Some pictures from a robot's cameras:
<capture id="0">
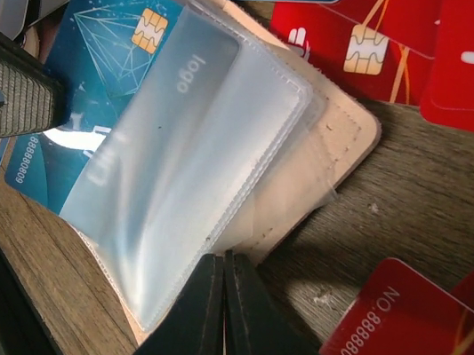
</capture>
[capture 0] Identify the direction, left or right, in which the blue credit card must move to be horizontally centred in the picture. Right.
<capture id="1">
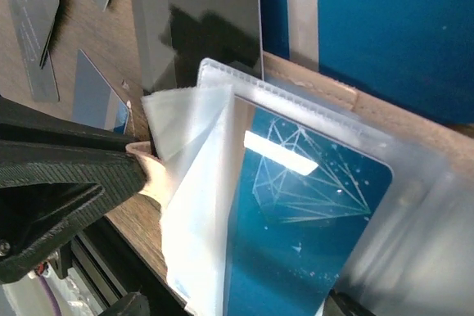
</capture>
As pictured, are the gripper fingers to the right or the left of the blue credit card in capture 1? Left.
